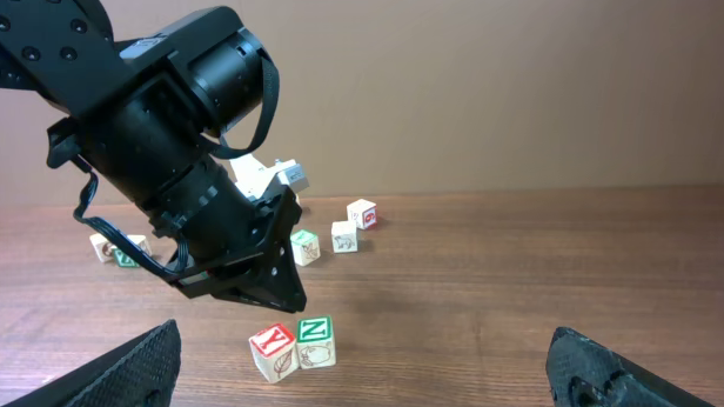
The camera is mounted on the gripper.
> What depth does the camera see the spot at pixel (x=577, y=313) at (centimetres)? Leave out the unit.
35.8
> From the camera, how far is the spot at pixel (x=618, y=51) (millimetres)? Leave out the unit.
525
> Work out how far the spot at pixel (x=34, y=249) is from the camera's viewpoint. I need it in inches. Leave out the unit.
22.2
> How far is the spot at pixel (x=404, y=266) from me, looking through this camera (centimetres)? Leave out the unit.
45.0
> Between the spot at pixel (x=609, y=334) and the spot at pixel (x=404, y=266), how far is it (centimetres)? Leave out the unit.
21.0
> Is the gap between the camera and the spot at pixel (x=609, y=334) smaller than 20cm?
no
